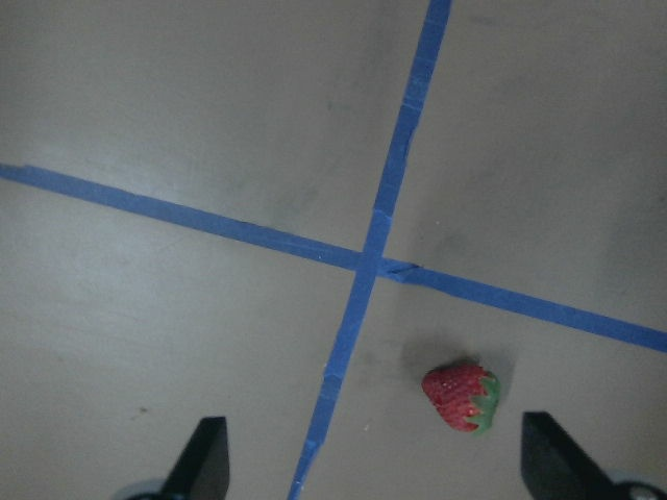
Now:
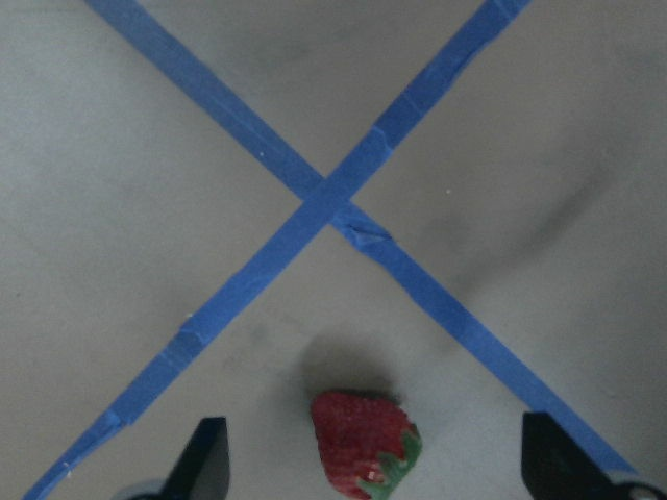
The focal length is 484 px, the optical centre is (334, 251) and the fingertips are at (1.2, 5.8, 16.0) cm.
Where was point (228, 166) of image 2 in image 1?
[305, 272]
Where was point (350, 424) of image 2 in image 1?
[446, 387]
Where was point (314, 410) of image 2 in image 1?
[424, 389]
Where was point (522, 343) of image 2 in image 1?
[537, 288]
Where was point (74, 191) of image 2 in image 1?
[231, 326]
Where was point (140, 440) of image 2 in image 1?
[333, 450]
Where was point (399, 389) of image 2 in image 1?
[472, 351]
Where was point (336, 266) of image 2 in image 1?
[394, 298]
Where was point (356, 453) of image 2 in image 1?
[456, 403]
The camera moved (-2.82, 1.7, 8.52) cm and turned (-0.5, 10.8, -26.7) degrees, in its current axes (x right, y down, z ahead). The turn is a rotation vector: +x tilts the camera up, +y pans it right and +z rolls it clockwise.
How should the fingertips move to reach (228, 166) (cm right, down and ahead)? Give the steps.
In image 1: (305, 272)
Lens distortion: small
Without the rotation = (305, 272) rotated by (0.5, -10.8, 26.7) degrees = (209, 231)
Shift in y = 231 − 166 = 65 px
Pixels from centre = 231 − 251 = -20 px
Depth = (focal length × move down − pixels from centre × move ahead) / shift = (484 × 1.7 − (-20) × 8.52) / 65 = (822.8 − (-170.4)) / 65 = 993.2 / 65 = 15.3 cm
Right of the camera = (x − centre x) × depth / focal length = (228 − 334) × 15.3 / 484 = -3.4 cm
Down from the camera = (y − centre y) × depth / focal length = (166 − 251) × 15.3 / 484 = -2.7 cm
Offset = (right, down, depth) − fingertips = (-3.4, -2.7, 15.3) − (1.2, 5.8, 16.0) = (-4.6, -8.5, -0.7) cm
Would closing now pinch that exact spot? no
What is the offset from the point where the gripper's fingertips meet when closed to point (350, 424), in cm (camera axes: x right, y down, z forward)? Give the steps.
In image 1: (446, 387)
Lens distortion: small
Without the rotation = (446, 387) rotated by (0.5, -10.8, 26.7) degrees = (286, 395)
Shift in x = 286 − 350 = -64 px
Pixels from centre = 286 − 334 = -48 px
Depth = (focal length × move right − pixels from centre × move ahead) / shift = (484 × (-2.82) − (-48) × 8.52) / (-64) = (-1364.88 − (-408.96)) / (-64) = -955.92 / (-64) = 14.9 cm
Right of the camera = (x − centre x) × depth / focal length = (350 − 334) × 14.9 / 484 = 0.5 cm
Down from the camera = (y − centre y) × depth / focal length = (424 − 251) × 14.9 / 484 = 5.3 cm
Offset = (right, down, depth) − fingertips = (0.5, 5.3, 14.9) − (1.2, 5.8, 16.0) = (-0.7, -0.5, -1.1) cm
Would closing now pinch that exact spot? yes
